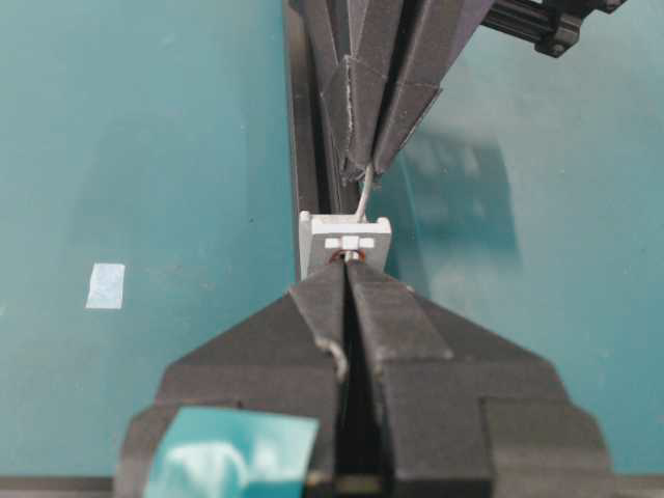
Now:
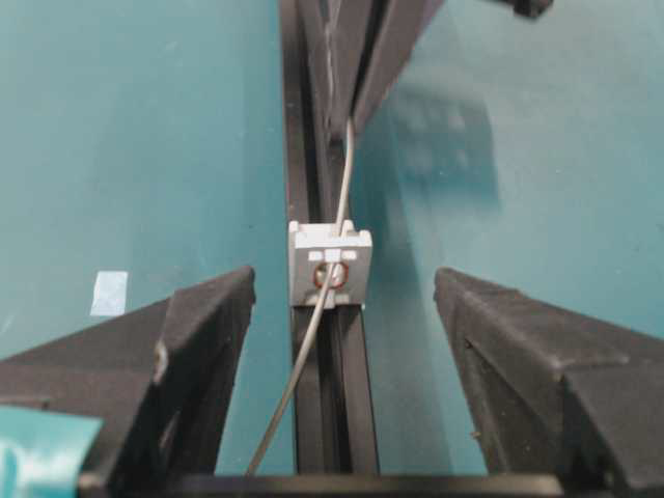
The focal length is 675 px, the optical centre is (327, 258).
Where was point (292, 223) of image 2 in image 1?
[303, 213]
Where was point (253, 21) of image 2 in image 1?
[254, 15]
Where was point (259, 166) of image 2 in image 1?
[262, 160]
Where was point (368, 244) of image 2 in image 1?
[387, 231]
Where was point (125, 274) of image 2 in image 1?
[122, 267]
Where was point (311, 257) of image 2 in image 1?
[328, 244]
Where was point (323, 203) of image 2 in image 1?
[332, 194]
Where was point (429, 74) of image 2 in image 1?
hidden
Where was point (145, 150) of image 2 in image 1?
[144, 141]
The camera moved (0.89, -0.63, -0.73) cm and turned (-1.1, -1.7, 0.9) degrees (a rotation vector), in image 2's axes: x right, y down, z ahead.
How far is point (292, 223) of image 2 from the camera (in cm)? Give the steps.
Same point in image 1: (303, 213)
Lens distortion: small
Corrected for the turn = (303, 213) rotated by (1.1, 1.7, -0.9) degrees = (322, 200)
Shift in x = 322 - 292 = 30 px
Pixels from centre = 322 - 327 = -5 px
Depth = (focal length · move right - pixels from centre · move ahead) / shift = (675 · 0.89 - (-5) · (-0.73)) / 30 = (600.75 - 3.65) / 30 = 597.1 / 30 = 19.9 cm
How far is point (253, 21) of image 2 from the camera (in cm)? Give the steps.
Same point in image 1: (254, 15)
Lens distortion: small
Corrected for the turn = (254, 15) rotated by (1.1, 1.7, -0.9) degrees = (270, 2)
Shift in y = 2 - 21 = -19 px
Pixels from centre = 2 - 258 = -256 px
Depth = (focal length · move down - pixels from centre · move ahead) / shift = (675 · (-0.63) - (-256) · (-0.73)) / (-19) = (-425.25 - 186.88) / (-19) = -612.13 / (-19) = 32.2 cm
